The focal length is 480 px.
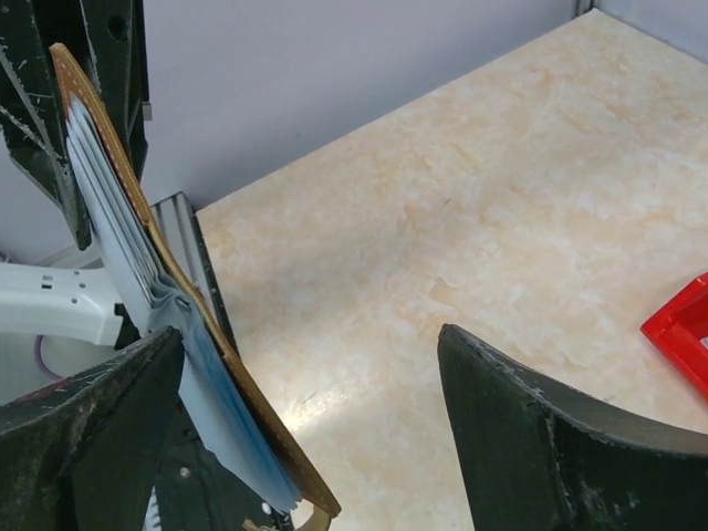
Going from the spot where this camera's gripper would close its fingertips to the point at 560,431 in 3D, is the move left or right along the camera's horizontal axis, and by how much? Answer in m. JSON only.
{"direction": "right", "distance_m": 0.046}

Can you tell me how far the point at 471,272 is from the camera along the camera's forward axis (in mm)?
552

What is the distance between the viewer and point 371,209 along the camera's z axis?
642mm

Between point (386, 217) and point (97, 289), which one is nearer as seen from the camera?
point (97, 289)

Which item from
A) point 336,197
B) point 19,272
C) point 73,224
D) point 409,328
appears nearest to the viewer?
point 73,224

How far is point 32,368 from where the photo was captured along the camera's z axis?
0.614m

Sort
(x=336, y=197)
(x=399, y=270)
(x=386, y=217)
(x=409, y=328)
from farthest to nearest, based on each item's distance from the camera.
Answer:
(x=336, y=197) → (x=386, y=217) → (x=399, y=270) → (x=409, y=328)

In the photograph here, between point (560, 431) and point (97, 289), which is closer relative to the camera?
point (560, 431)

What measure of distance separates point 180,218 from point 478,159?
1.454 ft

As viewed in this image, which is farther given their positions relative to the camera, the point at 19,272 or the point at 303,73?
the point at 303,73

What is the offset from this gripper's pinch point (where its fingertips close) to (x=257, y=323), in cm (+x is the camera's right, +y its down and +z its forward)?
(-10.6, 5.0, 43.2)

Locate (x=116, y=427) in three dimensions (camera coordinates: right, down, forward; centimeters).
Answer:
(-4.9, 3.3, 9.5)

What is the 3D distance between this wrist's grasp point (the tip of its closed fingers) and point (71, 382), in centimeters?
7.0

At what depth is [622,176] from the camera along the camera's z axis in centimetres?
57.9

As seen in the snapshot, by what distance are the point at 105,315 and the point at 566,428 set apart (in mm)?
436

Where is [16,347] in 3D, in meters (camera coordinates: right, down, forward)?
(-0.478, 0.117, 0.641)

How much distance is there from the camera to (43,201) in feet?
2.198

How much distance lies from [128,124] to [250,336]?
1.313 ft

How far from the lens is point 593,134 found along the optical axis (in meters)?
0.625

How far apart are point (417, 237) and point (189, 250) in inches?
12.80

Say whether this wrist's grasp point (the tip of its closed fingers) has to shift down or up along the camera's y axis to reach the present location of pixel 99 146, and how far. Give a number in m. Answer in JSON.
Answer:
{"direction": "up", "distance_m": 0.055}

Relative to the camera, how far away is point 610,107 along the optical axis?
2.115 feet

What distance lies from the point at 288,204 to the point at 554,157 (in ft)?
1.172

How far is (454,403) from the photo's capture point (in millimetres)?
132

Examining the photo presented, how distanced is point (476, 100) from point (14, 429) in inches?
29.02

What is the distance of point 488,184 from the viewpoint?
61.9cm

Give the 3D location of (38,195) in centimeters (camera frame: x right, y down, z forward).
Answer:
(-45.8, -10.2, 66.0)
